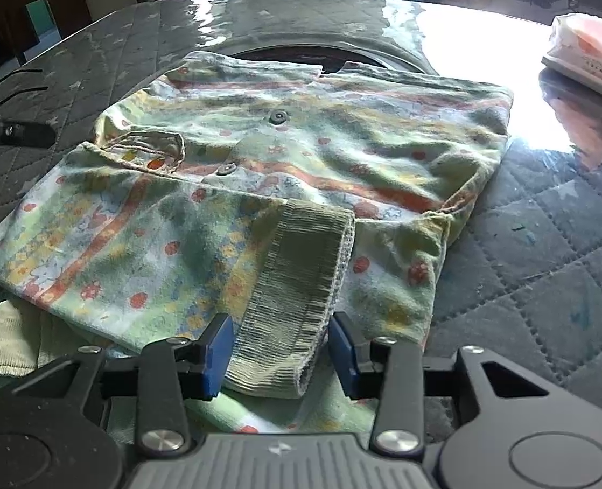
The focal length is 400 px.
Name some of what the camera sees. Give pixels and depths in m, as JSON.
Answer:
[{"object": "pale green shirt", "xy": [279, 154], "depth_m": 0.267}, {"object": "ribbed green cuff", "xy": [297, 290], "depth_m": 0.182}, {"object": "pink packet", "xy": [598, 62], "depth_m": 0.284}]

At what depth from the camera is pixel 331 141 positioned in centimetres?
27.9

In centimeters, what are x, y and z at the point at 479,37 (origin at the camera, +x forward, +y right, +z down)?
(40.1, 21.9, -24.6)

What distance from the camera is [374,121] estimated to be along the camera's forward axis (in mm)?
292

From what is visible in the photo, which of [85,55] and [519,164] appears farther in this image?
[85,55]

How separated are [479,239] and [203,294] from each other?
14.8 centimetres

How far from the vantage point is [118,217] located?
8.88 inches

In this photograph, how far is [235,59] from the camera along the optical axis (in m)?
0.39

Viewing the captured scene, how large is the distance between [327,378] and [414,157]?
15.9 cm

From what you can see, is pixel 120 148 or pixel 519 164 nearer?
pixel 519 164

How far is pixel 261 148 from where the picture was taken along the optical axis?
0.28 meters

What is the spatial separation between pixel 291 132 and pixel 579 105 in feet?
0.89

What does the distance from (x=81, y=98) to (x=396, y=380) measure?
47.6cm

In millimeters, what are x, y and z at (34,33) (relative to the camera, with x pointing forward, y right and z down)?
(3225, -2920, -2309)

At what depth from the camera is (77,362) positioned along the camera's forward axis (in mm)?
80

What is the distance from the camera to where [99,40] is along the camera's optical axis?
1.869 feet

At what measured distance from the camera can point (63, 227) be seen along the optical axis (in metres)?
0.23

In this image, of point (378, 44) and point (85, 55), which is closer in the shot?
point (378, 44)
